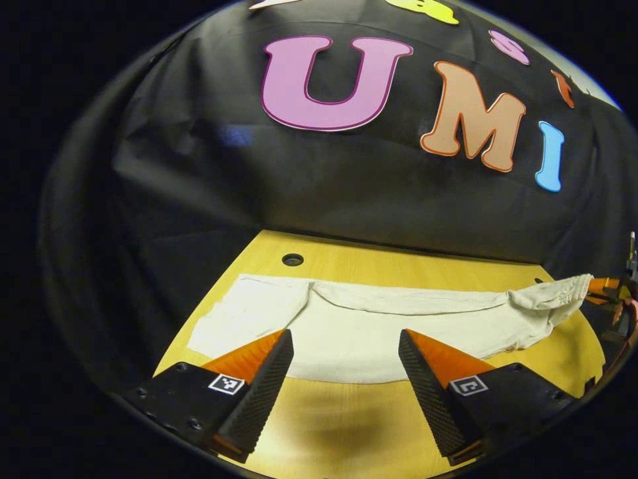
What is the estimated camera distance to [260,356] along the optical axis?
3.96 inches

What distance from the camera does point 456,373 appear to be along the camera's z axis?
66mm

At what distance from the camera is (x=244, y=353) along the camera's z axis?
102mm

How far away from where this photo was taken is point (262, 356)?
10.1 centimetres

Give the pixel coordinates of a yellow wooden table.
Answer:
(357, 425)

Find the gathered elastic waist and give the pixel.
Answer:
(555,293)

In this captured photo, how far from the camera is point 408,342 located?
0.11 meters

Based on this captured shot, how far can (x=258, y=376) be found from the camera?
81mm

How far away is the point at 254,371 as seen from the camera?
0.280ft
